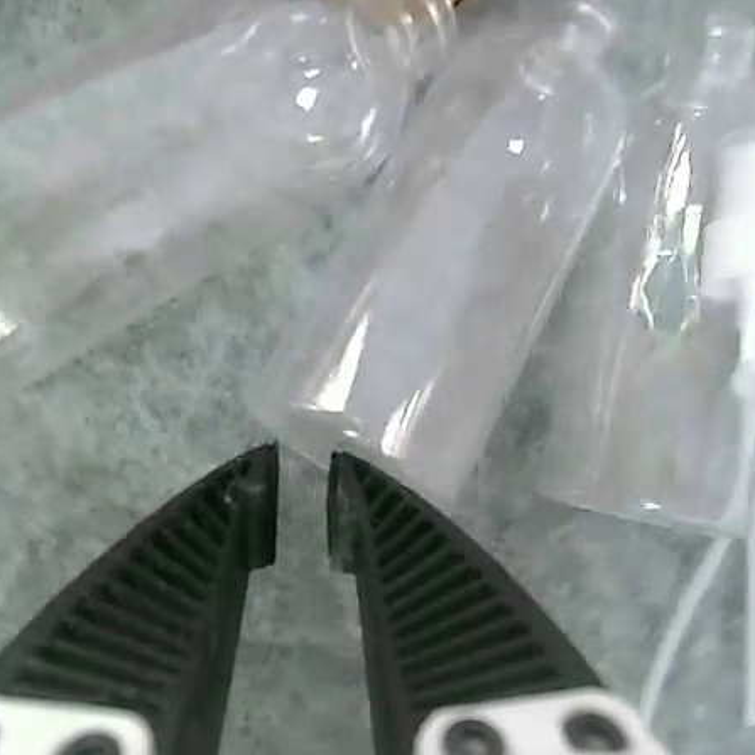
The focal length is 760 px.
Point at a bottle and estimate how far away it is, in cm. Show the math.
Pixel: (17, 227)
Edges: (99, 44), (204, 274)
Span in pixels = √((204 - 99)² + (274 - 44)²) = 253 px
Physical span ≈ 5.0 cm
Depth = focal length × physical span / span in pixels = 760 × 5.0 / 253 = 15.0 cm
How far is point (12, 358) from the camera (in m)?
0.143
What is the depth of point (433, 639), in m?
0.091
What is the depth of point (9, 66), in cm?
14.8
